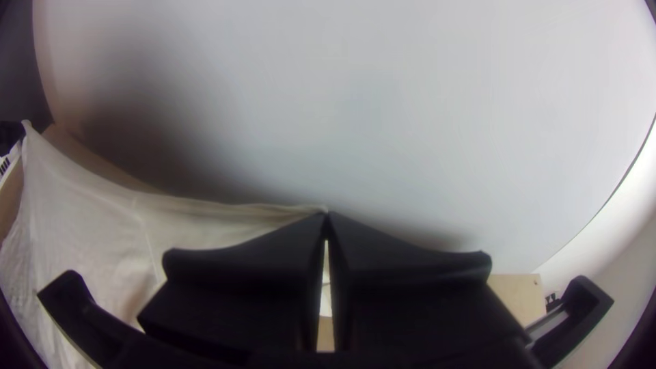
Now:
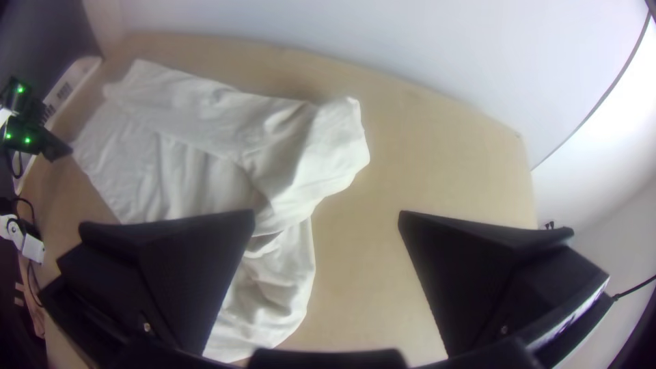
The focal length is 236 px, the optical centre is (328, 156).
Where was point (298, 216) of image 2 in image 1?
out of view
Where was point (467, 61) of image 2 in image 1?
[466, 188]
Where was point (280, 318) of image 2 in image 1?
out of view
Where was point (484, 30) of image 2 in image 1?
[503, 136]
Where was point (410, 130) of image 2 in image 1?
out of view
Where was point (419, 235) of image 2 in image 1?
on the gripper
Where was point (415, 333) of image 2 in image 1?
out of view
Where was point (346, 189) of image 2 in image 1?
out of view
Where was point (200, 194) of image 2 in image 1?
out of view
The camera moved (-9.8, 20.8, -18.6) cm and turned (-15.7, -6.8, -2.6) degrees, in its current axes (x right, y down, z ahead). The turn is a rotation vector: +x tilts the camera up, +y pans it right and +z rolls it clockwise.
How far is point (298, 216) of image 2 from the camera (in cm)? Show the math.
Same point in image 1: out of view, so can't triangulate
Depth by eye: about 26.6 cm
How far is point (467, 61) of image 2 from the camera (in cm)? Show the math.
Same point in image 1: (466, 188)
Lens distortion: too large to triangulate
Depth by eye: about 46.7 cm
